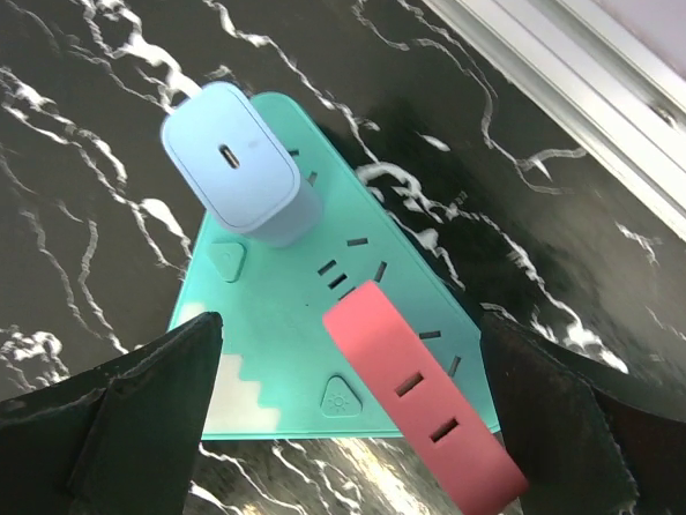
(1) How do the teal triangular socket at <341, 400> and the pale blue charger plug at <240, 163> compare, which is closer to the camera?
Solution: the pale blue charger plug
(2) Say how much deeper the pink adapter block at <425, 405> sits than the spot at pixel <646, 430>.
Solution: 0.037 m
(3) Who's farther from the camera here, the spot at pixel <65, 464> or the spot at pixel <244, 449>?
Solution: the spot at pixel <244, 449>
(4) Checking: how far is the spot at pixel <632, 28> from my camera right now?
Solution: 0.163 m
